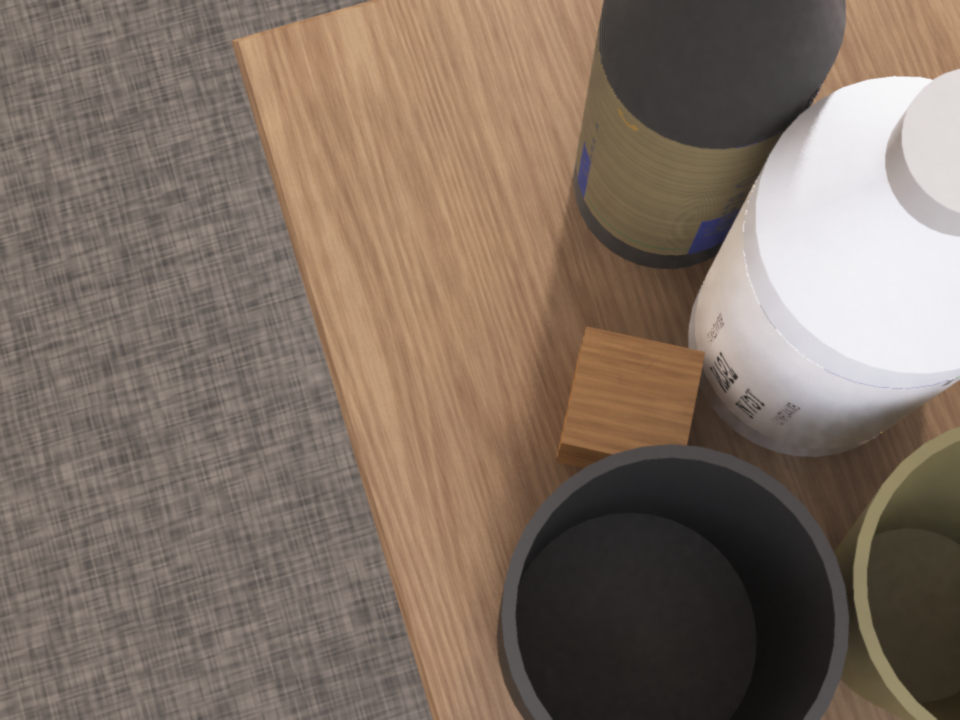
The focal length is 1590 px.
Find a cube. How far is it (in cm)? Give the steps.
Pixel: (628, 396)
Opposite edges: (570, 393), (691, 419)
Size in pixels = sqrt((691 - 570)**2 + (419 - 393)**2) = 124 px
Real size ~ 3.3 cm
Depth = focal length * real size / size in pixels = 1590 * 3.3 / 124 = 42.3 cm
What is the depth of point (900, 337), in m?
0.338
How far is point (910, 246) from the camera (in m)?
0.321
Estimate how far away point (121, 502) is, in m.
1.240
